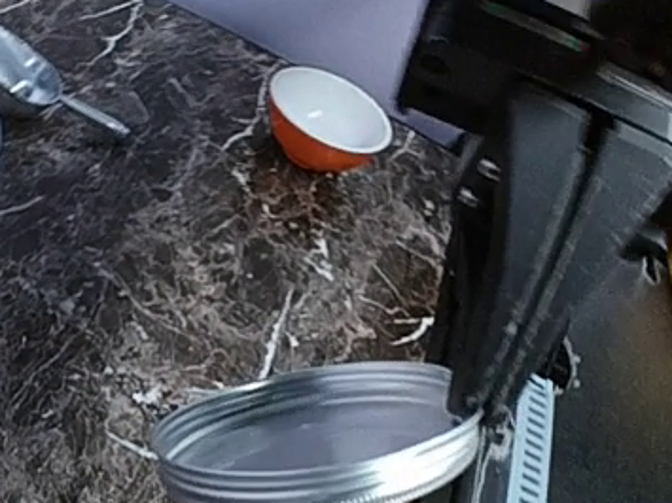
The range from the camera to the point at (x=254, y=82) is 65.1 centimeters.
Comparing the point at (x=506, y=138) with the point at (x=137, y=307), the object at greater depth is the point at (x=137, y=307).
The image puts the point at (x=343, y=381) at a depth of 19.5 centimeters.
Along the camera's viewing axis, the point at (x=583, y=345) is 60.6 centimeters out.
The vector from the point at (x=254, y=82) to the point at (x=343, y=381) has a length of 51.0 centimeters.
